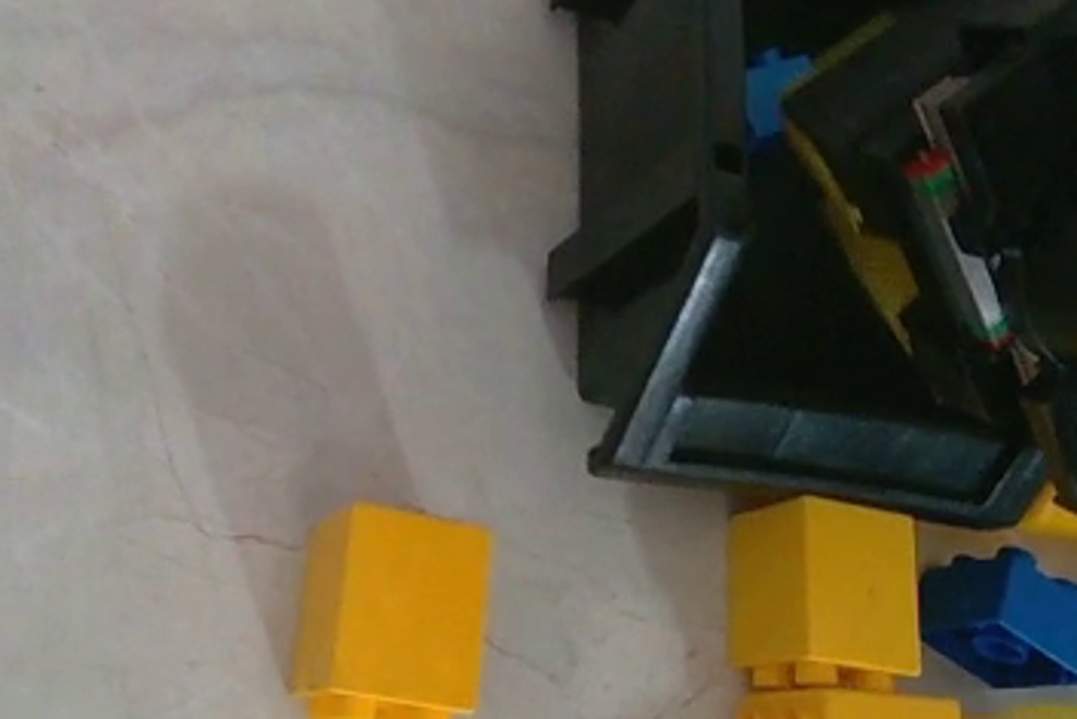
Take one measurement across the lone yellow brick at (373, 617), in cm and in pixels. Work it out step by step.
True size ≈ 3.9 cm
Opposite edges: (301, 609), (483, 630)
Size in pixels = √((483 - 301)² + (630 - 609)²) = 183 px
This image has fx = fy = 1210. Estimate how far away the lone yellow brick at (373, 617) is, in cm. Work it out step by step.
Depth = focal length · true size / size in pixels = 1210 · 3.9 / 183 = 25.8 cm
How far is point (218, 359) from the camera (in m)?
0.281
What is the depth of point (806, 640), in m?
0.273
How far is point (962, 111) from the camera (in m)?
0.210
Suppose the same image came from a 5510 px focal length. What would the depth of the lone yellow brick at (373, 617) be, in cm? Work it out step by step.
Depth = focal length · true size / size in pixels = 5510 · 3.9 / 183 = 117.4 cm
